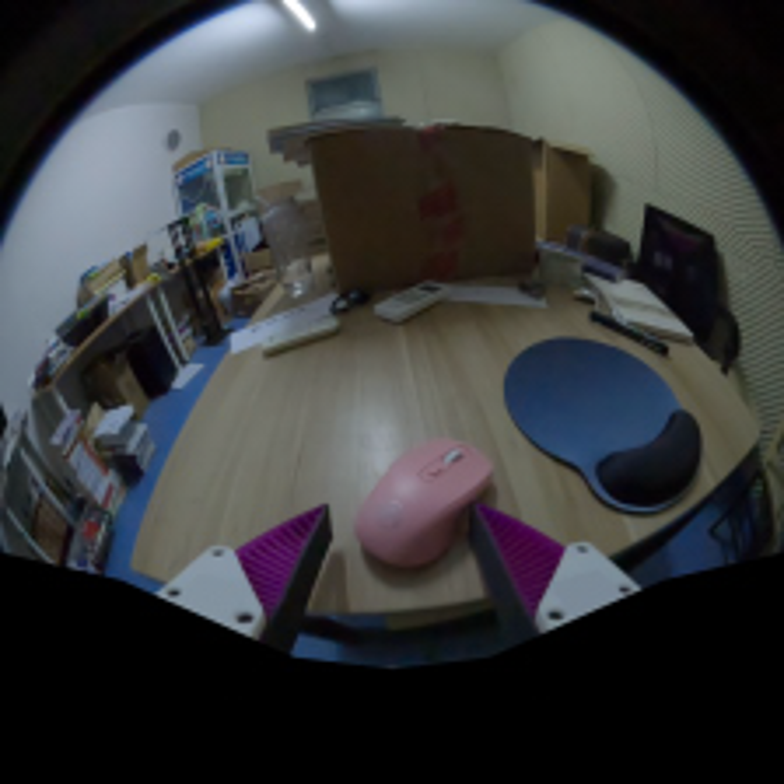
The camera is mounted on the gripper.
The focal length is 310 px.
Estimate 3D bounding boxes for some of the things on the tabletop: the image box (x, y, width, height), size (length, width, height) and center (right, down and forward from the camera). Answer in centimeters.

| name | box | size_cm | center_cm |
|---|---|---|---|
| pink computer mouse | [357, 438, 137, 129] | [9.6, 5.5, 4.0] | [2.3, 7.3, 19.0] |

